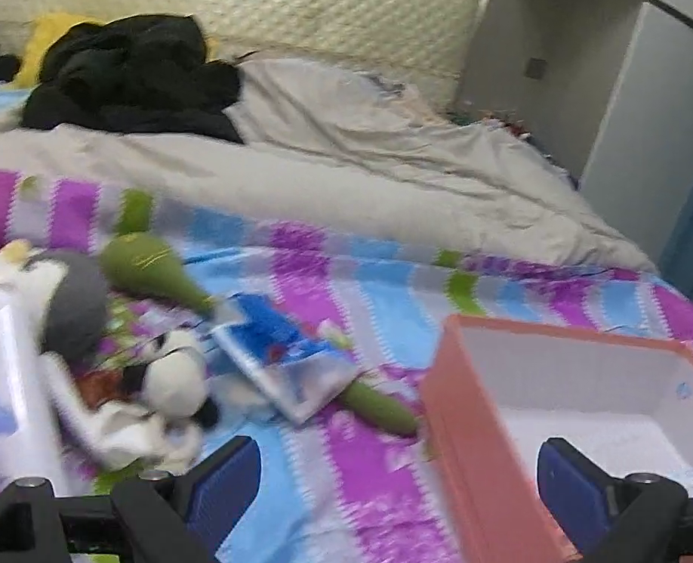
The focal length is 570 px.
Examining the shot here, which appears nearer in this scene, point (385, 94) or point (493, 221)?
point (493, 221)

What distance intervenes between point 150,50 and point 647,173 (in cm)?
202.7

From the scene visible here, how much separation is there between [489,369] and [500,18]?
197.5cm

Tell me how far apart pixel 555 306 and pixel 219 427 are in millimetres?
598

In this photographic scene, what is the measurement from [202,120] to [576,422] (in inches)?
33.92

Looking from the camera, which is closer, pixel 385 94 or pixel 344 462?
pixel 344 462

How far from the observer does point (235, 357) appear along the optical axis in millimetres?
564

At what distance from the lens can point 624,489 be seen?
0.090 meters

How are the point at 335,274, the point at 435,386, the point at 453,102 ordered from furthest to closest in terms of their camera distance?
the point at 453,102, the point at 335,274, the point at 435,386

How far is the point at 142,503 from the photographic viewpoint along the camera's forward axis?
3.30 inches

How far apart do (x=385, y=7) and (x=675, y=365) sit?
176.9cm

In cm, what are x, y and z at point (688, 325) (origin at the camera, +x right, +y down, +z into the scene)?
(60.5, 7.1, 87.6)

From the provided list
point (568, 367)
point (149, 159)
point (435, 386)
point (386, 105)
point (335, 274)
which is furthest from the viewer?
point (386, 105)

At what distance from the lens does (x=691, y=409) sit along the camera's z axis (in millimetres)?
590

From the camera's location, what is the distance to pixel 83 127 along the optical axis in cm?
96.6

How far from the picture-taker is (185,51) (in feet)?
3.614

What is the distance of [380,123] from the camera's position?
4.126 feet

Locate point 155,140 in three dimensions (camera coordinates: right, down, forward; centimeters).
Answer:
(-34.3, -25.4, 95.6)

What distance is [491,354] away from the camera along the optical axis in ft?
1.950

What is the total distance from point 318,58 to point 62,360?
1.738 metres

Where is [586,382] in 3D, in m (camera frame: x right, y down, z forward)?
(0.287, 0.120, 0.631)

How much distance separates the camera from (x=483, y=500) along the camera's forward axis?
1.398ft

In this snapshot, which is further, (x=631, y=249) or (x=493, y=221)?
(x=631, y=249)
